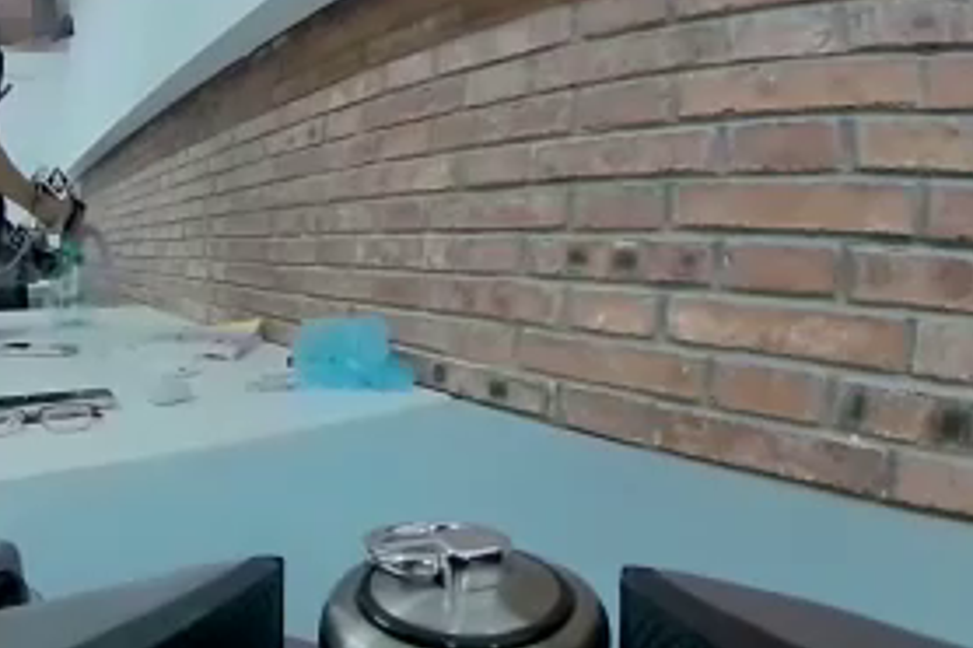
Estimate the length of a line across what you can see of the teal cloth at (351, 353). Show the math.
Real size ≈ 16.2 cm
Opposite edges: (292, 353), (400, 353)
Apparent size = 400 − 292 = 108 px
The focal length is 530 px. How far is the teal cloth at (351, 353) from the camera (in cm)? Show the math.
Depth = focal length × real size / apparent size = 530 × 16.2 / 108 = 79.5 cm
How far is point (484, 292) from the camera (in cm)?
68.5
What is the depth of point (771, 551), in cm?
33.5
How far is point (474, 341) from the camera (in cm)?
70.2
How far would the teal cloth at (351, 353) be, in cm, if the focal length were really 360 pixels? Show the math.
Depth = focal length × real size / apparent size = 360 × 16.2 / 108 = 54.0 cm
